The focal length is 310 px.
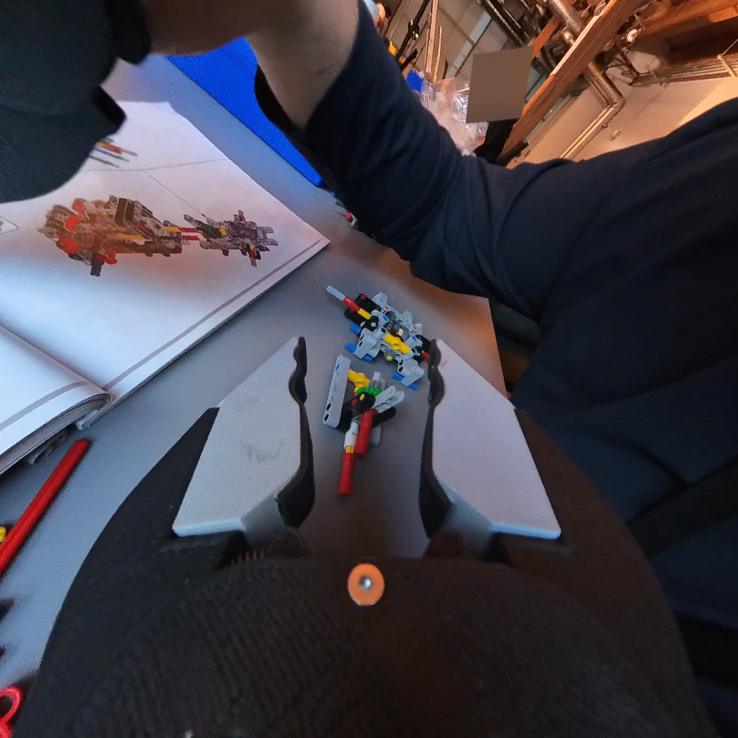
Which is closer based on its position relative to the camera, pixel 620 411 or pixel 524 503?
pixel 524 503

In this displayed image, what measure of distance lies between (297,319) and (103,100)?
155mm

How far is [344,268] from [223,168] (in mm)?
145

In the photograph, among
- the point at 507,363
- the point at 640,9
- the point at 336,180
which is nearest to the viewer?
the point at 336,180

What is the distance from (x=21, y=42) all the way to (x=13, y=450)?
0.110 m

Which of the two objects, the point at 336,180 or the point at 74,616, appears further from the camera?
the point at 336,180

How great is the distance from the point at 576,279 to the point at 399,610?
0.972 ft

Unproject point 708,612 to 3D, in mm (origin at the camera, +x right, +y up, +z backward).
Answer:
(189, -136, -173)

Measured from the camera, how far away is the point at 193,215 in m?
0.233

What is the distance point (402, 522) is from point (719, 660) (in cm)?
17.9

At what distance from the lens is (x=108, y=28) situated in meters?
0.072

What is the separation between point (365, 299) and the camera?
259mm

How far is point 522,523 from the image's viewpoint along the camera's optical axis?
0.204 feet

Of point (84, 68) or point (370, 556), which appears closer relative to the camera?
point (84, 68)

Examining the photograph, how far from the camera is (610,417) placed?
225 millimetres

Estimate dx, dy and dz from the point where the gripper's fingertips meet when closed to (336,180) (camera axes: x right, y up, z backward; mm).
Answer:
(-27, 142, -105)

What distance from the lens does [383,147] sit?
240mm

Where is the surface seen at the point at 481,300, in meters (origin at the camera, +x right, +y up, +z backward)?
(0.193, 0.117, -0.532)

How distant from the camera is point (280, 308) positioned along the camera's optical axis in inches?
9.20

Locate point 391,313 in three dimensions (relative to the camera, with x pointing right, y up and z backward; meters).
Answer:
(0.019, 0.049, -0.273)

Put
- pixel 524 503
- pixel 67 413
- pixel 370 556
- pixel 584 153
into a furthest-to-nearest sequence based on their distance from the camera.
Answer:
pixel 584 153
pixel 370 556
pixel 67 413
pixel 524 503

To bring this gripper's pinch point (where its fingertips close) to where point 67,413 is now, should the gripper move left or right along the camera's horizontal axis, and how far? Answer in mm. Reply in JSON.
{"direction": "left", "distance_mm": 109}

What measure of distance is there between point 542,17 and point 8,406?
25.265 ft

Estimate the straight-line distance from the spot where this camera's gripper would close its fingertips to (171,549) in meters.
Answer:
0.112

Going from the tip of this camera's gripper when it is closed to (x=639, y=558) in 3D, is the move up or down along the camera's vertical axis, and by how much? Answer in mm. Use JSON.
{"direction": "down", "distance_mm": 50}

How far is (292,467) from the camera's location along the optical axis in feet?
0.242

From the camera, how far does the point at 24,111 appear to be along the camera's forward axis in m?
0.082
